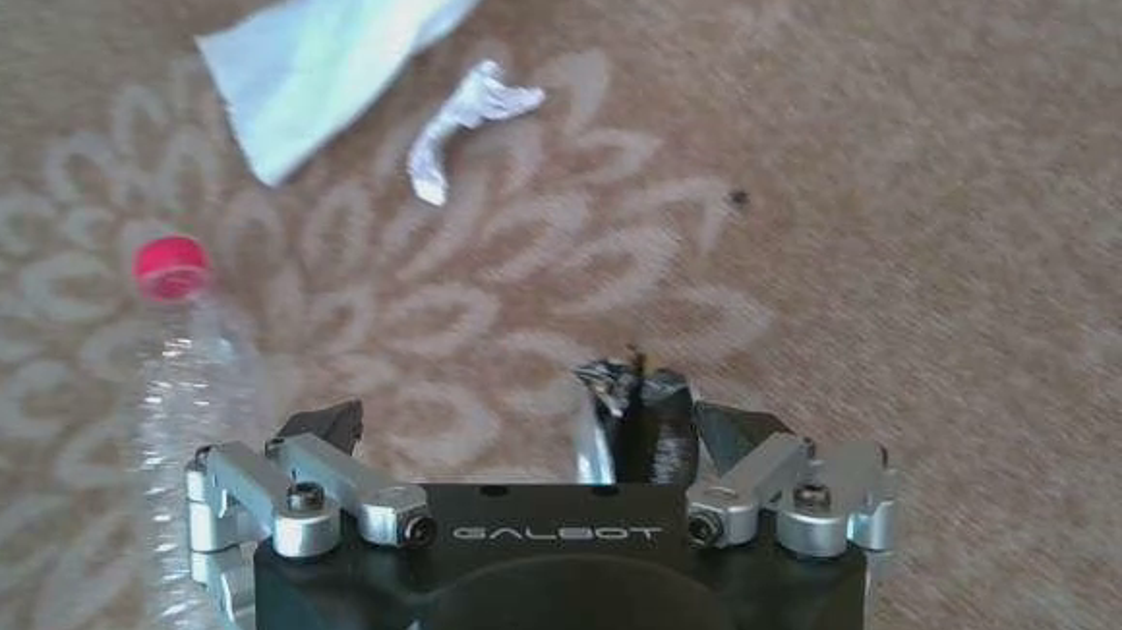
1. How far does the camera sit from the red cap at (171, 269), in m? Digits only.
0.338
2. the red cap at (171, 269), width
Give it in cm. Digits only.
3.3
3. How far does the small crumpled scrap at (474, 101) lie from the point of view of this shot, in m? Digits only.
0.375
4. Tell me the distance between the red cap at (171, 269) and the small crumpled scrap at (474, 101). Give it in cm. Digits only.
16.2
